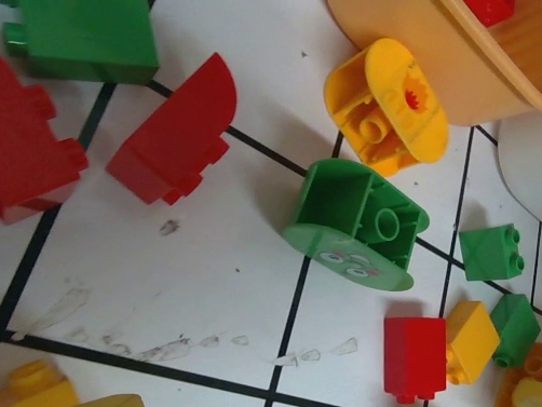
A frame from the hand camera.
Question: For a 4 inches opening, is the yellow lego seen at (382, 103) narrow enough?
Answer: Yep

Question: which of the red lego seen at (159, 162) and the yellow lego seen at (382, 103) does the camera see from farther away
Answer: I'd go with the yellow lego.

Question: Longest visible extent of the red lego seen at (159, 162)? A rough figure will do.
Answer: Maybe 2 inches.

Question: Do you know how wide the red lego seen at (159, 162) is? A rough figure will do.
Answer: 1 inch or so.

Question: Compute the depth of the orange bin seen at (514, 67) in camera coordinates. A rough figure will do.
Answer: Depth: 8 inches.

